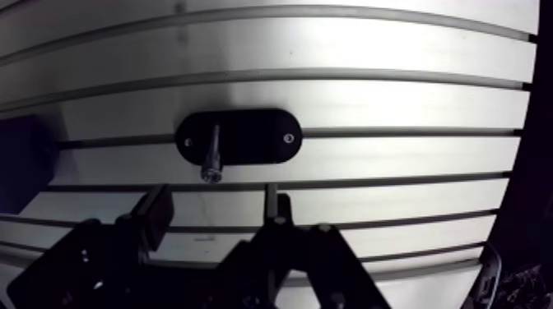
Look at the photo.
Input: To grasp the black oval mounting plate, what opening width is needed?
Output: About 1.7 inches.
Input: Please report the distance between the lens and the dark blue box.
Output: 9.4 inches, roughly.
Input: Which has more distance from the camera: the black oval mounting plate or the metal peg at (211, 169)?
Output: The farther one is the black oval mounting plate.
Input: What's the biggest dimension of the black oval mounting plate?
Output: Estimated 4.1 inches.
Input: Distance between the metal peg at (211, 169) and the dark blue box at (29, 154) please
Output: That's roughly 7.8 inches.
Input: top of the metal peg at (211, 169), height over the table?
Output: It reaches 2.2 inches.
